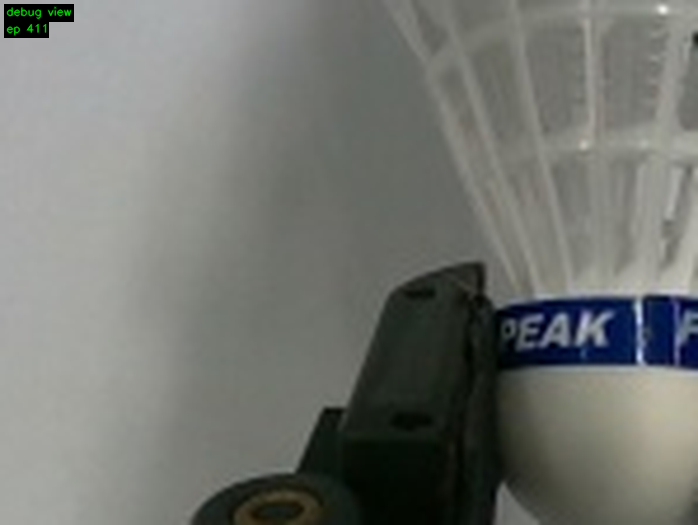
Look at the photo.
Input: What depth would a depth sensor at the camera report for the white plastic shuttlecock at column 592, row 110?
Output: approx. 8.1 cm
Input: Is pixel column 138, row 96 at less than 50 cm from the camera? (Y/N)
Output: Y
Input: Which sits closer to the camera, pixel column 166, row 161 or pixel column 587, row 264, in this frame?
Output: pixel column 587, row 264
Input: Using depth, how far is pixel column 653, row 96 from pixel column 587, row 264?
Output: approx. 1.5 cm
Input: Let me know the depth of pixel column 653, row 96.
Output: approx. 8.1 cm
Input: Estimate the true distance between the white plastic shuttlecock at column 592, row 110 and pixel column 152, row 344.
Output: approx. 15.0 cm
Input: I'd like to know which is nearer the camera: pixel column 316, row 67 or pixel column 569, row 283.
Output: pixel column 569, row 283
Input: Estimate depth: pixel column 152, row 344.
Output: approx. 21.5 cm
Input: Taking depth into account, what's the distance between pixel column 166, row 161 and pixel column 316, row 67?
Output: approx. 3.8 cm
